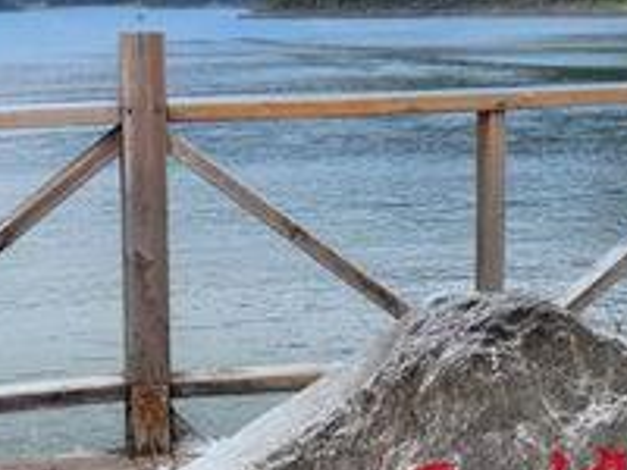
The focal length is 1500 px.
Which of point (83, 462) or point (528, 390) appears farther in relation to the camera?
point (83, 462)

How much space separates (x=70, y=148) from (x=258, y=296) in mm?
20343

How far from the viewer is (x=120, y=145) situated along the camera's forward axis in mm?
5932

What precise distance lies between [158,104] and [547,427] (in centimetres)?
220

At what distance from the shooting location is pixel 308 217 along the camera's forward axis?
92.3ft

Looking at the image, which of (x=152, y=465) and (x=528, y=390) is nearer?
(x=528, y=390)

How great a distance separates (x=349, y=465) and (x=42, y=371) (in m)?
13.6

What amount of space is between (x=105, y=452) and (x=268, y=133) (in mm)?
36245

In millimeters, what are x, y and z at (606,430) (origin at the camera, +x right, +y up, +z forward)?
(841, -568, 4536)

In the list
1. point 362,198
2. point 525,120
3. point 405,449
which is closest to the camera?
point 405,449

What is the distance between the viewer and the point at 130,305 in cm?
606

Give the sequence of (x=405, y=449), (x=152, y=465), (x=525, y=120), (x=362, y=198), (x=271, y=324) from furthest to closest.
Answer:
(x=525, y=120) > (x=362, y=198) > (x=271, y=324) > (x=152, y=465) > (x=405, y=449)

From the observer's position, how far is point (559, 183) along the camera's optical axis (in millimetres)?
32702

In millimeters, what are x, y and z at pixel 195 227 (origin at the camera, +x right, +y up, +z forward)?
(-2088, 137, 26617)

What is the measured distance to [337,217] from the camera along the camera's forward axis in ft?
91.2

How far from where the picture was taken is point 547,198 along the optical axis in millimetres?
30522

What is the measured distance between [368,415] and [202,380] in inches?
79.9

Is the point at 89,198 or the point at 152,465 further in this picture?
the point at 89,198

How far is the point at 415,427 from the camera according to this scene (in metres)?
4.33

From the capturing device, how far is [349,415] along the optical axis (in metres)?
4.28

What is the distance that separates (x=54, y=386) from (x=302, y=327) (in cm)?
1305

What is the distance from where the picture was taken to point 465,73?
61.3 meters

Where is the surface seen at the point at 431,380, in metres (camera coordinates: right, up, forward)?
(0.32, -0.41, 4.33)
